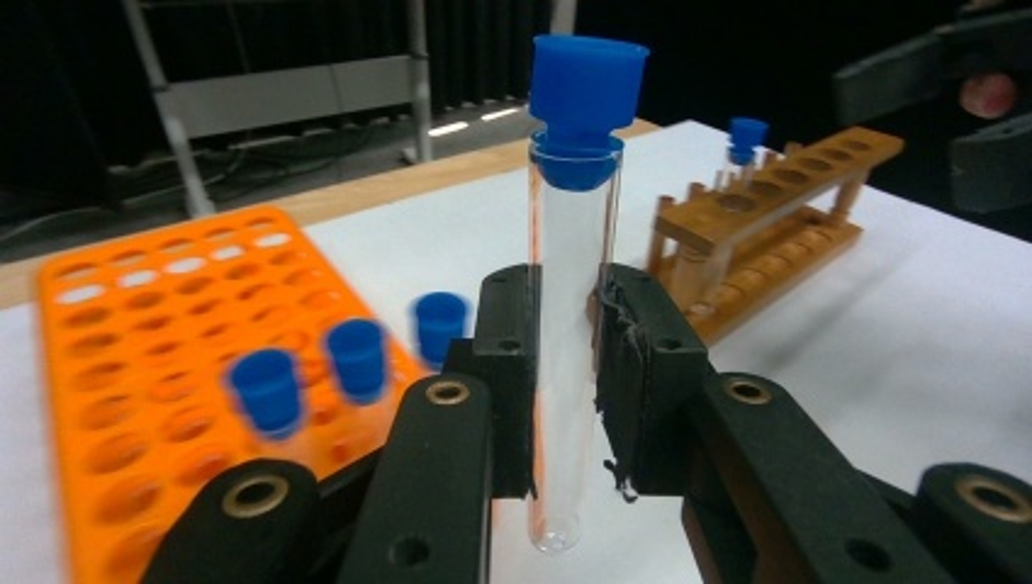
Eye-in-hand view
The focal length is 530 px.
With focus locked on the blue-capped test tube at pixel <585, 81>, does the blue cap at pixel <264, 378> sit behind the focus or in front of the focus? behind the focus
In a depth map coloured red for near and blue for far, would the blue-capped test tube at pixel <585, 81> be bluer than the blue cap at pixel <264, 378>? no
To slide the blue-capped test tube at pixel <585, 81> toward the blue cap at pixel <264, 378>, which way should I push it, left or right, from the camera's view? left
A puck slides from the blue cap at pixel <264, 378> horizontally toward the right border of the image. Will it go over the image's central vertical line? yes
